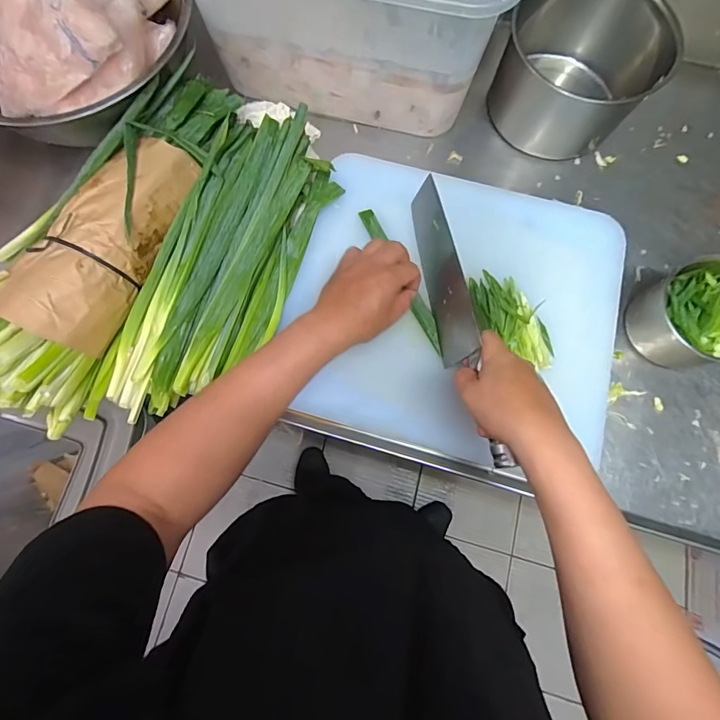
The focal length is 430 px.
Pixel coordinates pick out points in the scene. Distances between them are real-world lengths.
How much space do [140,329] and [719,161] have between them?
0.82 m

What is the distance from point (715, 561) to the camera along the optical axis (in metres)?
1.17

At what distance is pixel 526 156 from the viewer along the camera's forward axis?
2.024 ft

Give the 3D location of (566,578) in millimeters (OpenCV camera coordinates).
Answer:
(154, 162, 345)

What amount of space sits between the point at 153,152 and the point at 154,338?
21.5 cm

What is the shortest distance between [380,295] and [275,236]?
0.16 meters

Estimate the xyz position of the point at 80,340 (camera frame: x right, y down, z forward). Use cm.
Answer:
(-30.1, -2.4, 44.1)

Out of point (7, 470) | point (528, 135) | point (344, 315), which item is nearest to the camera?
point (344, 315)

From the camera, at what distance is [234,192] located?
1.652 ft

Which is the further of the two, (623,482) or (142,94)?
(623,482)

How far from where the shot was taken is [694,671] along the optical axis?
302mm

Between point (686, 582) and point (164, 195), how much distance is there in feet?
5.16

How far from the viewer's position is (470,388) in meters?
0.39

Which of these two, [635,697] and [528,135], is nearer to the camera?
[635,697]

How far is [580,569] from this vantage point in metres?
0.34

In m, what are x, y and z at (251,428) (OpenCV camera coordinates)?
(-0.098, 0.058, 0.382)

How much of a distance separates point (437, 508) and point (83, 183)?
3.754 ft

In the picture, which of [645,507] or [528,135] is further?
[528,135]

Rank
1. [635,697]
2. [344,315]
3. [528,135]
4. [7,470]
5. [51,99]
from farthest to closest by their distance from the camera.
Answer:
[7,470] > [528,135] > [51,99] > [344,315] > [635,697]

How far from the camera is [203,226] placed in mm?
497

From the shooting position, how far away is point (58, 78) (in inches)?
18.28

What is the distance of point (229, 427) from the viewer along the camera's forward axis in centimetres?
36.3

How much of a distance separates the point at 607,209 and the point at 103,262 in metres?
0.65
